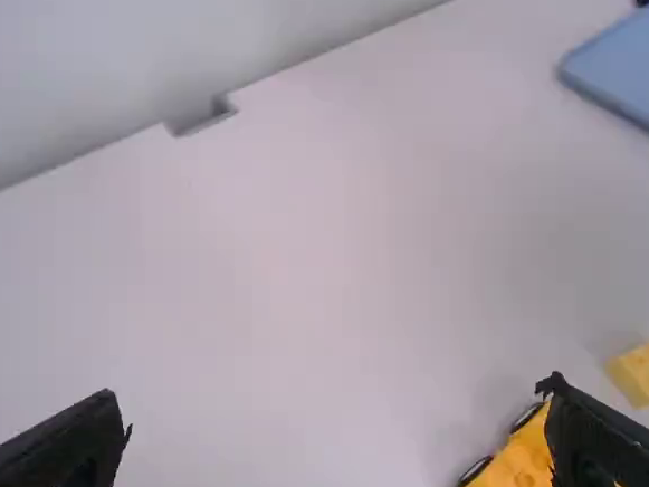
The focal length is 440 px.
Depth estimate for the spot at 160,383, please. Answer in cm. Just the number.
27.8

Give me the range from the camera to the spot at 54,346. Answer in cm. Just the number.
28.9

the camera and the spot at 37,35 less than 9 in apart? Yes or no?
no

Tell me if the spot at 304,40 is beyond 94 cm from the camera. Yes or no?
no

